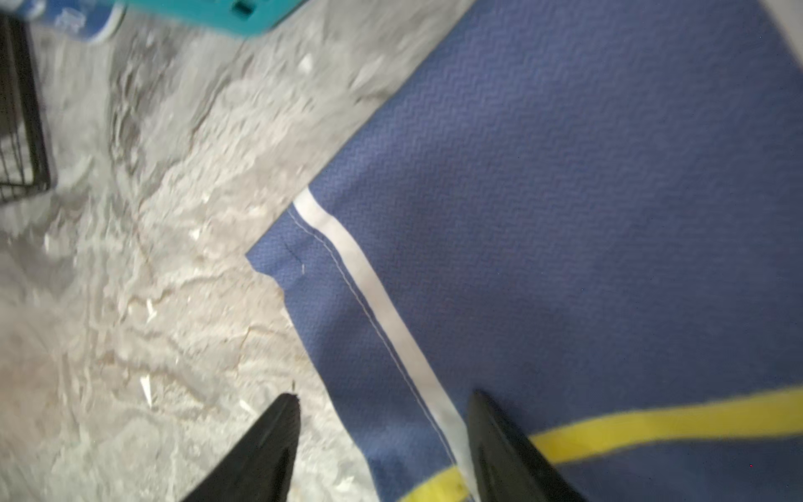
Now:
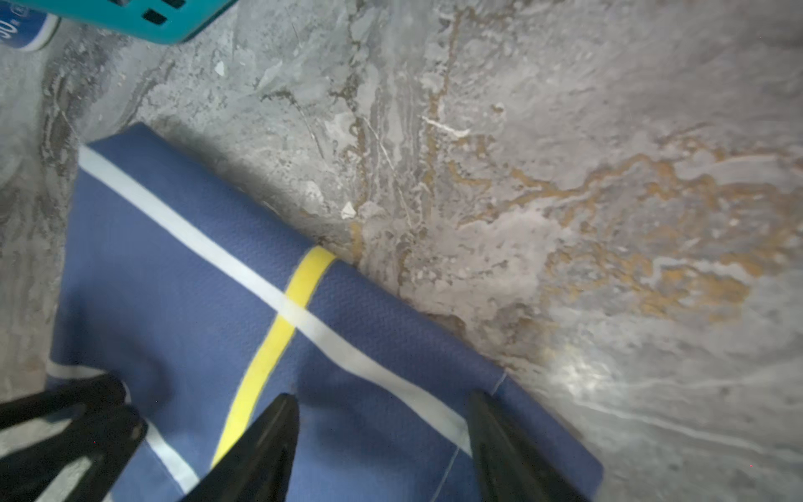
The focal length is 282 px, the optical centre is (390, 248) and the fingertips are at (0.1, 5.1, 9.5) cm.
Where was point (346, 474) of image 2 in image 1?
out of view
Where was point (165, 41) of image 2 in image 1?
[247, 33]
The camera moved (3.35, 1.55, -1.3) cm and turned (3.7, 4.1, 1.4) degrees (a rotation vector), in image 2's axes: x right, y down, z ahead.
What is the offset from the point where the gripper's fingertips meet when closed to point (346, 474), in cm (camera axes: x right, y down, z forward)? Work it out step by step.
In image 1: out of view, so can't triangulate
Estimated depth ≈ 10.8 cm
Right of the camera ≈ -1.7 cm
Down from the camera ≈ 8.1 cm
Offset = (right, down, depth) - fingertips = (-1.7, 8.1, 10.8) - (0.1, 5.1, 9.5) = (-1.8, 3.0, 1.3) cm
Is that point where the fingertips would close? no
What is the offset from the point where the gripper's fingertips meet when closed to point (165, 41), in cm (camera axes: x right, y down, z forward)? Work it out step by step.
In image 1: (247, 33)
Lens distortion: small
Corrected for the turn = (247, 33) rotated by (-3.7, -4.1, -1.4) degrees = (223, 56)
Parallax in x = 223 - 165 = 58 px
Pixels from centre = 223 - 390 = -167 px
Depth = (focal length · move right - pixels from centre · move ahead) / parallax = (282 · 3.35 - (-167) · (-1.3)) / 58 = (944.7 - 217.1) / 58 = 727.6 / 58 = 12.5 cm
Right of the camera ≈ -10.0 cm
Down from the camera ≈ -8.6 cm
Offset = (right, down, depth) - fingertips = (-10.0, -8.6, 12.5) - (0.1, 5.1, 9.5) = (-10.1, -13.7, 3.0) cm
Is that point where the fingertips would close? no
